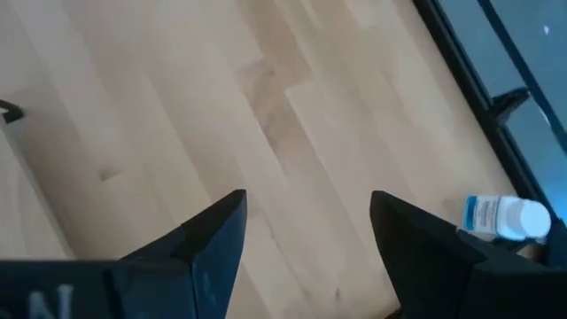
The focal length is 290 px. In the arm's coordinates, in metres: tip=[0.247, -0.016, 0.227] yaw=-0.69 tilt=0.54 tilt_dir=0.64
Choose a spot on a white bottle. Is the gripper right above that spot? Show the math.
White bottle: pixel (510, 217)
Where the gripper would land: (263, 206)
Error right in the image ≈ 0.281 m
Error up in the image ≈ -0.011 m
Image right, in the arm's axes = (cos(yaw), sin(yaw)) = (cos(-0.69), sin(-0.69)) = (0.771, -0.637)
Image up, in the arm's axes = (-sin(yaw), cos(yaw)) = (0.637, 0.771)
Move = error right * image right + error up * image up = 0.281 * (0.771, -0.637) + (-0.011) * (0.637, 0.771) = (0.210, -0.187) m
New position = tip + move = (0.247, -0.016) + (0.210, -0.187) = (0.457, -0.203) m
Distance to move = sqrt(0.210^2 + (-0.187)^2) = 0.281 m
Lined up (within 0.02 m)? 0.281 >= 0.02, so no
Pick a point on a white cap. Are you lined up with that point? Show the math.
White cap: pixel (528, 218)
Where the gripper would land: (263, 206)
Error right in the image ≈ 0.292 m
Error up in the image ≈ -0.012 m
Image right, in the arm's axes = (cos(yaw), sin(yaw)) = (cos(-0.69), sin(-0.69)) = (0.771, -0.637)
Image up, in the arm's axes = (-sin(yaw), cos(yaw)) = (0.637, 0.771)
Move = error right * image right + error up * image up = 0.292 * (0.771, -0.637) + (-0.012) * (0.637, 0.771) = (0.217, -0.195) m
New position = tip + move = (0.247, -0.016) + (0.217, -0.195) = (0.464, -0.211) m
Distance to move = sqrt(0.217^2 + (-0.195)^2) = 0.292 m
Lined up (within 0.02 m)? 0.292 >= 0.02, so no
